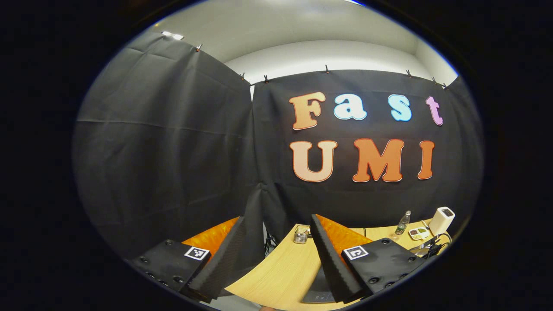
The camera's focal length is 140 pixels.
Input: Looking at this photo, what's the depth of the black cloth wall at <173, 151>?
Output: 47.9 cm
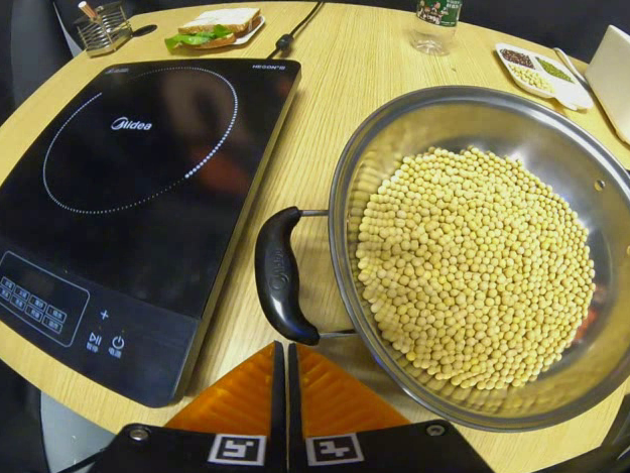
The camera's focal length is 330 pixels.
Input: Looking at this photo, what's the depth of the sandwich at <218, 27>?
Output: 34.5 cm
